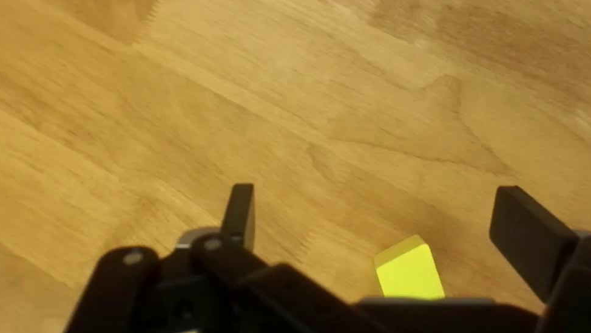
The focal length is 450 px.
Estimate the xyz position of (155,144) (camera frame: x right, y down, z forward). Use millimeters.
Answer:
(-88, -14, 278)

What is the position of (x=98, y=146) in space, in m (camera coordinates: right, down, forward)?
(-0.126, -0.013, 0.283)

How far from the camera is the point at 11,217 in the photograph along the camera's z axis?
290 mm

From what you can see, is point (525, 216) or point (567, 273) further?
point (525, 216)

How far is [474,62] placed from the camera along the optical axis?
0.253 meters

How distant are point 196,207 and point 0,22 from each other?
0.186m

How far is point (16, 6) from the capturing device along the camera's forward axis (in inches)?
11.53

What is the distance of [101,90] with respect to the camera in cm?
28.3

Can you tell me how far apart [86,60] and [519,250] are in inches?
10.56

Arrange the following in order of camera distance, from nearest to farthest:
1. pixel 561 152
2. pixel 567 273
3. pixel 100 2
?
pixel 567 273 < pixel 561 152 < pixel 100 2

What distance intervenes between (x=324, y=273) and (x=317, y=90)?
0.108m

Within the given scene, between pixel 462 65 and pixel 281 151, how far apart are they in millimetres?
115

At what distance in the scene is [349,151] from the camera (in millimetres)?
262

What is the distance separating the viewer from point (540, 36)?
248 mm

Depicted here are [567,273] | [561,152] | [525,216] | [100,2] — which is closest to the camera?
[567,273]

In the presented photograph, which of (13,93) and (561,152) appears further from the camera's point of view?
(13,93)

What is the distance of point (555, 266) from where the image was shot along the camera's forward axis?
12.6 cm

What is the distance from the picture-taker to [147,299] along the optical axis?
3.84 inches

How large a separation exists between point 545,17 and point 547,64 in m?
0.027

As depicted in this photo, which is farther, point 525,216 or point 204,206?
point 204,206

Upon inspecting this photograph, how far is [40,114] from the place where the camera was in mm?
289

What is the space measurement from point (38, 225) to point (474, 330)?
0.283 m

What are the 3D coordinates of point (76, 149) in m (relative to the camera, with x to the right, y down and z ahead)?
(-0.142, -0.011, 0.285)
